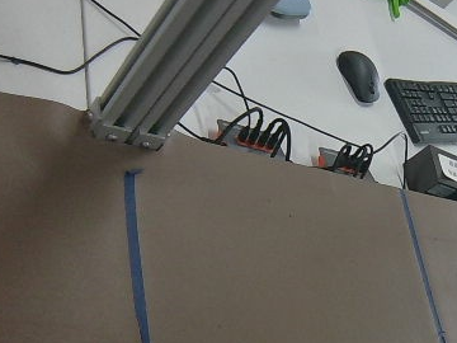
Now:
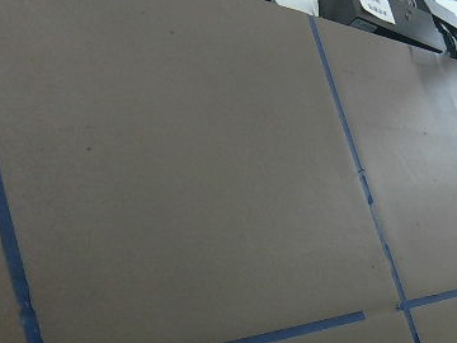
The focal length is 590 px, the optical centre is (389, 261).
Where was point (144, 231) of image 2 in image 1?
out of view
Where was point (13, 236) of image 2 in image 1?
out of view
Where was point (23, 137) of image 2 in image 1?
[170, 319]
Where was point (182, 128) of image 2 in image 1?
[293, 302]
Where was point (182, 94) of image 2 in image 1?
[295, 271]
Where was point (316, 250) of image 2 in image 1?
out of view
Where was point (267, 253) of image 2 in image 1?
out of view
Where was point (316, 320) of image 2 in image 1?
out of view
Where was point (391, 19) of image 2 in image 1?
out of view
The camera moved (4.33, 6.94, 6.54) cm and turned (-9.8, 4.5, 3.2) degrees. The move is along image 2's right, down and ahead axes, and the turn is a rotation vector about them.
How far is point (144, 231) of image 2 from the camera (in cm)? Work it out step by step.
Match in image 1: out of view, so can't triangulate
Depth: about 49.6 cm
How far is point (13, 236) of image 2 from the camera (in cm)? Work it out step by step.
Match in image 1: out of view, so can't triangulate
Depth: about 42.1 cm
